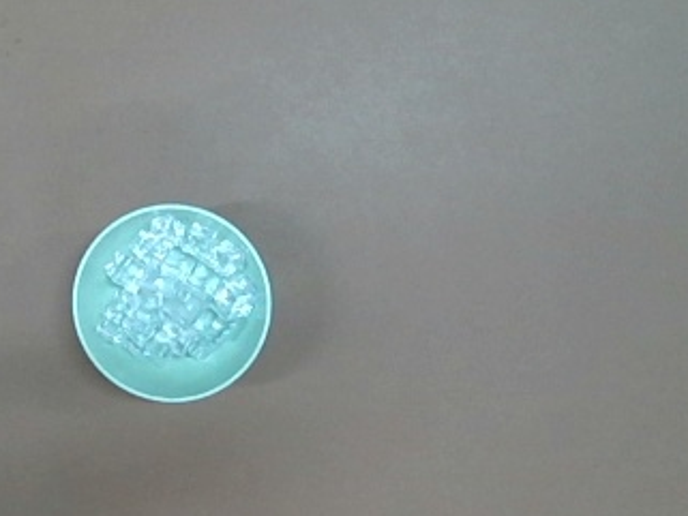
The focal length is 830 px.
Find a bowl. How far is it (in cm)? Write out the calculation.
Pixel: (174, 305)
Edges: (71, 302), (271, 302)
Apparent size = 271 - 71 = 200 px
Real size: about 13.7 cm
Distance from the camera = focal length * real size / apparent size = 830 * 13.7 / 200 = 56.9 cm
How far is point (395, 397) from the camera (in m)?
0.620
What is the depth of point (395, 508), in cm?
63.3
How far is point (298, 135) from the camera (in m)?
0.592
